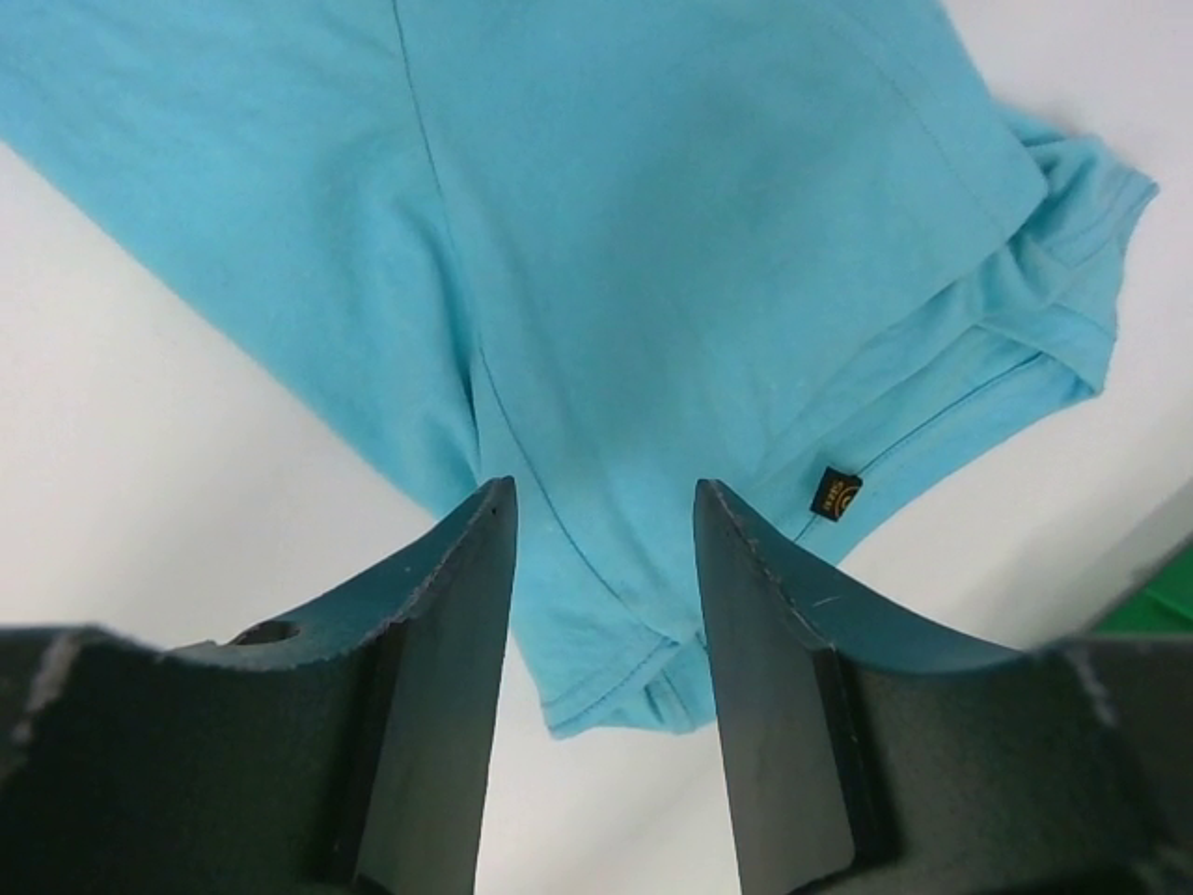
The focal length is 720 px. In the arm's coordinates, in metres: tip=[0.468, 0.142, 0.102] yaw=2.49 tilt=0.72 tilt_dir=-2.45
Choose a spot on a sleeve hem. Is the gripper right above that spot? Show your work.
Sleeve hem: pixel (616, 692)
Going straight down, the gripper lands at: (569, 458)
Gap right in the image ~ 0.013 m
Gap up in the image ~ -0.074 m
Image right, in the arm's axes = (cos(yaw), sin(yaw)) = (cos(2.49), sin(2.49)) = (-0.795, 0.606)
Image up, in the arm's axes = (-sin(yaw), cos(yaw)) = (-0.606, -0.795)
Move = gap right * image right + gap up * image up = 0.013 * (-0.795, 0.606) + (-0.074) * (-0.606, -0.795) = (0.035, 0.067) m
Goal = tip + move = (0.468, 0.142) + (0.035, 0.067) = (0.503, 0.209) m
Length of the move = sqrt(0.035**2 + 0.067**2) = 0.076 m
Lined up (within 0.02 m)? 0.076 >= 0.02, so no
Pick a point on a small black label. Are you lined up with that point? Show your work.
Small black label: pixel (837, 493)
Going straight down, the gripper lands at: (569, 458)
Gap right in the image ~ 0.090 m
Gap up in the image ~ -0.016 m
Image right, in the arm's axes = (cos(yaw), sin(yaw)) = (cos(2.49), sin(2.49)) = (-0.795, 0.606)
Image up, in the arm's axes = (-sin(yaw), cos(yaw)) = (-0.606, -0.795)
Move = gap right * image right + gap up * image up = 0.090 * (-0.795, 0.606) + (-0.016) * (-0.606, -0.795) = (-0.062, 0.067) m
Goal = tip + move = (0.468, 0.142) + (-0.062, 0.067) = (0.406, 0.209) m
Length of the move = sqrt((-0.062)**2 + 0.067**2) = 0.091 m
Lined up (within 0.02 m)? 0.091 >= 0.02, so no
